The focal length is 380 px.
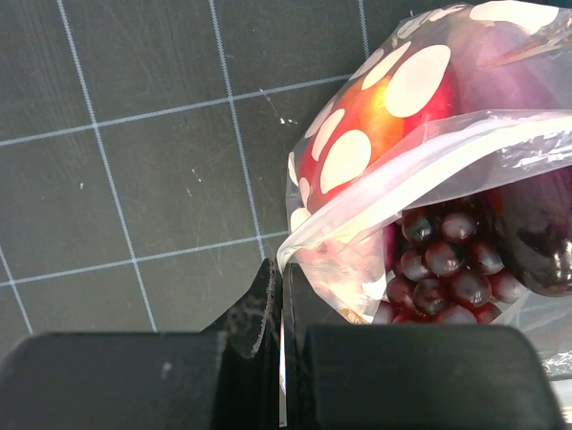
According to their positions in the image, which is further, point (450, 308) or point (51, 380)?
point (450, 308)

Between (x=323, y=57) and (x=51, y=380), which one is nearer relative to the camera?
(x=51, y=380)

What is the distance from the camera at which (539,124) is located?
0.106 meters

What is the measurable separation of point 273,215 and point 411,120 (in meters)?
0.173

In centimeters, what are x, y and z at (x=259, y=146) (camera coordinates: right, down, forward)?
(-2.0, -5.2, 28.7)

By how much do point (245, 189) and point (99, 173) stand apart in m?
0.113

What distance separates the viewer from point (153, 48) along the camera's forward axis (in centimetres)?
27.1

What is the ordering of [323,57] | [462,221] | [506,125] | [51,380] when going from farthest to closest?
[323,57]
[462,221]
[506,125]
[51,380]

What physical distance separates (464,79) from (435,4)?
0.174 meters

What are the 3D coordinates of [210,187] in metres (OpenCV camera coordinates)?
(-0.058, -0.021, 0.293)

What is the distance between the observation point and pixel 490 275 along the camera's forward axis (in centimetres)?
17.7

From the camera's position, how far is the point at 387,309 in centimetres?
18.7

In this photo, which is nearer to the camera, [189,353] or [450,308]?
[189,353]

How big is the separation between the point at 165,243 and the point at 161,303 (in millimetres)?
53

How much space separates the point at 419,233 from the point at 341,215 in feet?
0.241

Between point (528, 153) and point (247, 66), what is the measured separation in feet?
0.693

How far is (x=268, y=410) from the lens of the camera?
0.199 feet

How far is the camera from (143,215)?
0.297 meters

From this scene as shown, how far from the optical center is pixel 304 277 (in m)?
0.121

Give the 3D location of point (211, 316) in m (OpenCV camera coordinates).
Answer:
(-0.063, 0.086, 0.317)

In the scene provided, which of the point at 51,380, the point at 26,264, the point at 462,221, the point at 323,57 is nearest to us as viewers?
the point at 51,380

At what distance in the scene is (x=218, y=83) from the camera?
10.89 inches

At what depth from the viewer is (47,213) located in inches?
11.64
